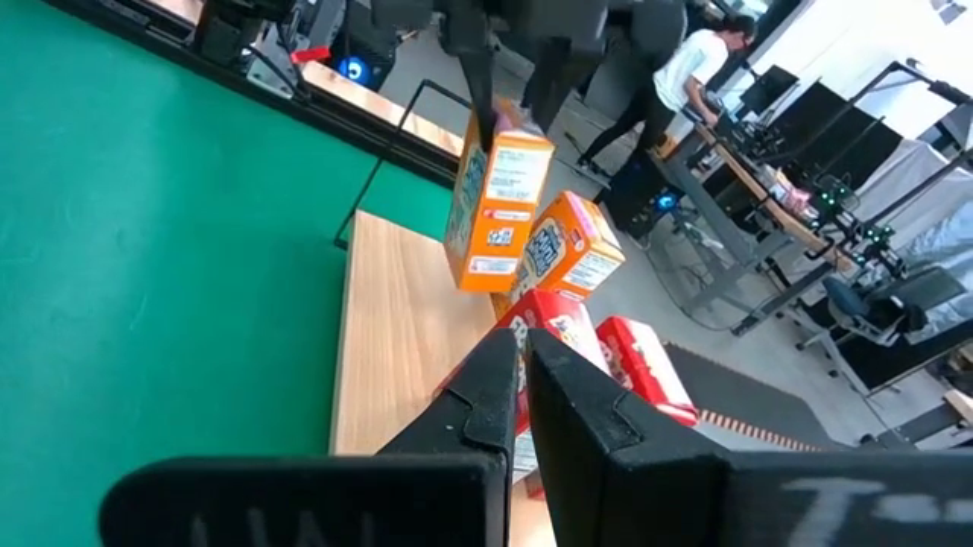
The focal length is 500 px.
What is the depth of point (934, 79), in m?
3.376
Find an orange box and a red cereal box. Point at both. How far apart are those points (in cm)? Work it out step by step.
Orange box: at (502, 175), depth ≈ 31.9 cm
Red cereal box: at (636, 357), depth ≈ 30.2 cm
Offset in the image plane ≈ 14.1 cm
Depth offset = 31.9 - 30.2 = 1.7 cm
Straight-line distance = √(offset in the image plane² + depth offset²) = √(14.1² + 1.7²) = 14.2 cm
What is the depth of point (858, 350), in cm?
380.6
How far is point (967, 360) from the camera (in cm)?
359.6
